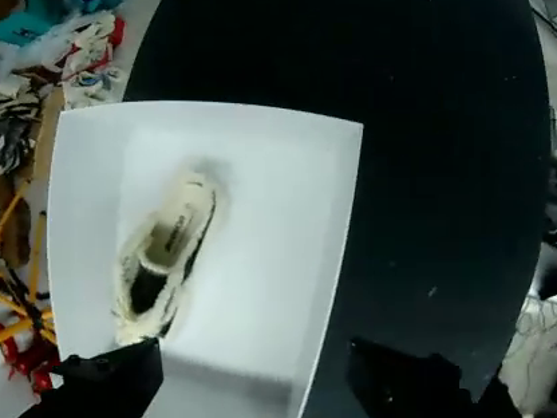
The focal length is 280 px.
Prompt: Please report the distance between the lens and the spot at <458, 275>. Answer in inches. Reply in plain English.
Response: From the viewpoint of this photo, the spot at <458, 275> is 13.0 in away.

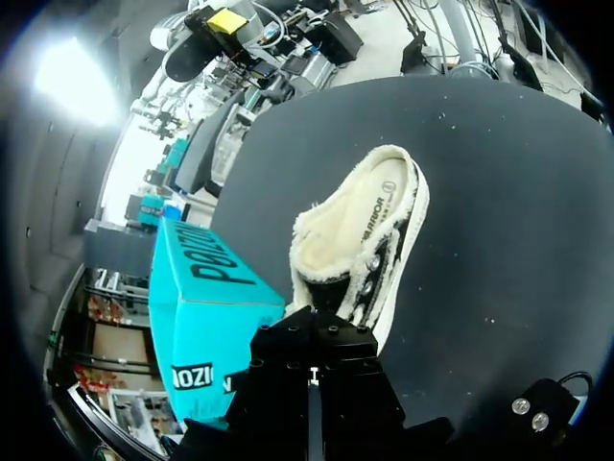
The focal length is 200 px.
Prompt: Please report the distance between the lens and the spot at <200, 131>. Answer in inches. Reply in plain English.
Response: From the viewpoint of this photo, the spot at <200, 131> is 58.3 in away.

